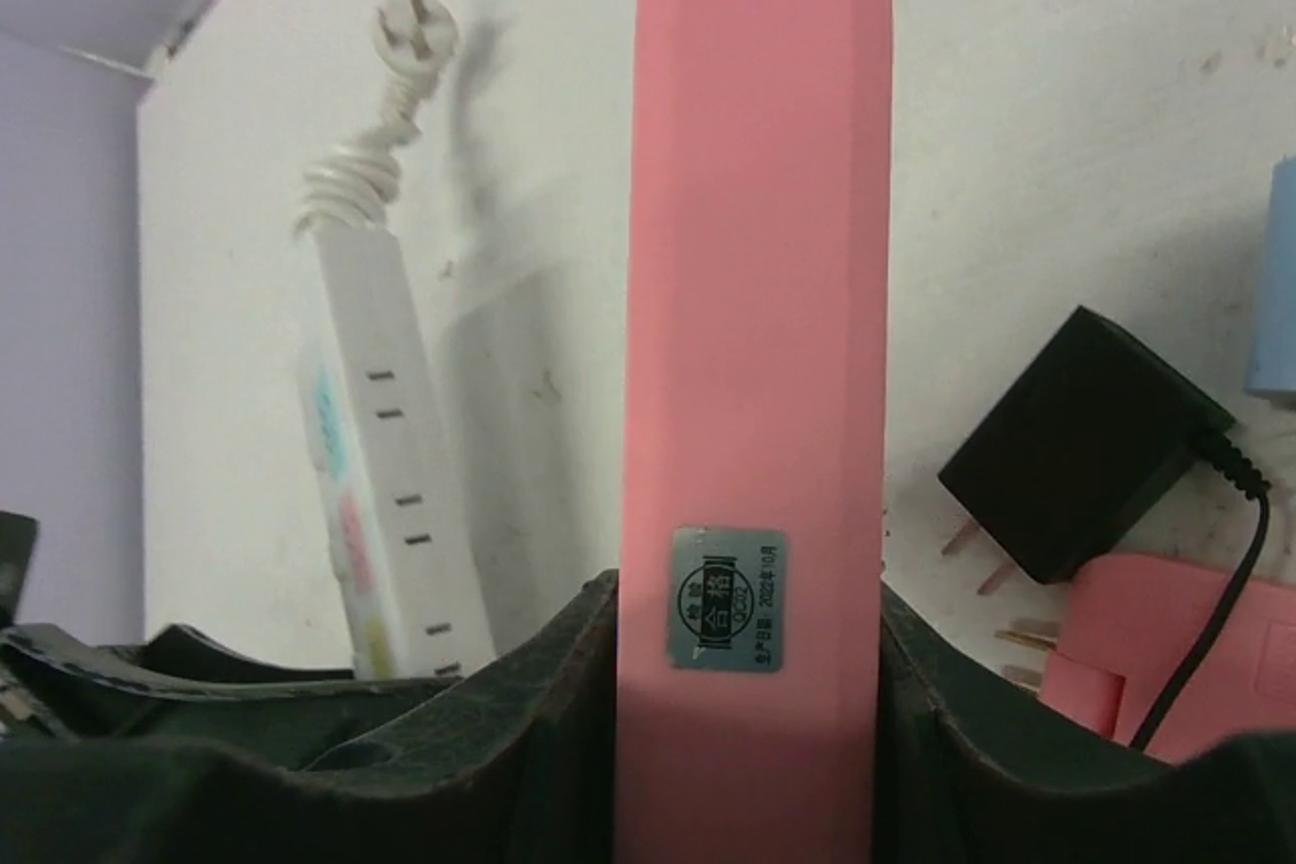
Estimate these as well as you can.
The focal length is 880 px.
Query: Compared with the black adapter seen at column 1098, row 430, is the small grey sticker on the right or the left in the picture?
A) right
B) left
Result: B)
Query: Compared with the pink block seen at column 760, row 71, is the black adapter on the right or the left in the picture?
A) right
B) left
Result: A)
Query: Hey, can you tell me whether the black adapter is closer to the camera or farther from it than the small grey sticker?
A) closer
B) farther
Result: B)
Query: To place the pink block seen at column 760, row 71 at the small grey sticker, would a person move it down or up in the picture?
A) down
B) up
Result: A)
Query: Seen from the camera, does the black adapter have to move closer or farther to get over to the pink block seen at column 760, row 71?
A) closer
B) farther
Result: A)
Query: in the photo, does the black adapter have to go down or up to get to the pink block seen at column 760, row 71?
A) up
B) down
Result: A)
